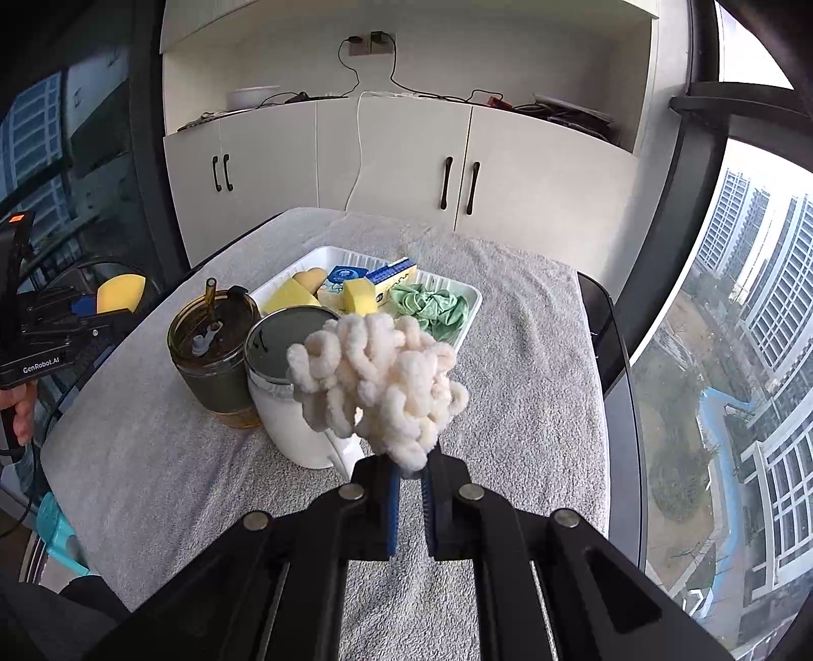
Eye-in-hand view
Query: Check whether the width of the cream looped scrunchie at 375,371 is under 10 cm. Return a boolean.
Result: True
Query: What distance is the cream looped scrunchie at 375,371 from the camera at in cm? A rough figure will do. Reply in plain English.
Result: Measured from the camera, the cream looped scrunchie at 375,371 is 9 cm away.
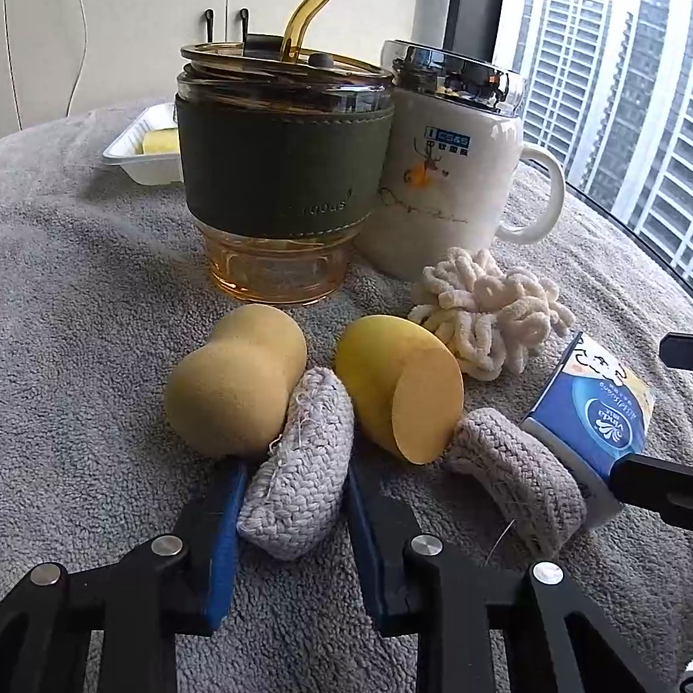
Query: What distance is the yellow cut-faced sponge at 396,387 from the camera at in cm? A rough figure will do. Reply in plain English.
Result: Measured from the camera, the yellow cut-faced sponge at 396,387 is 11 cm away.
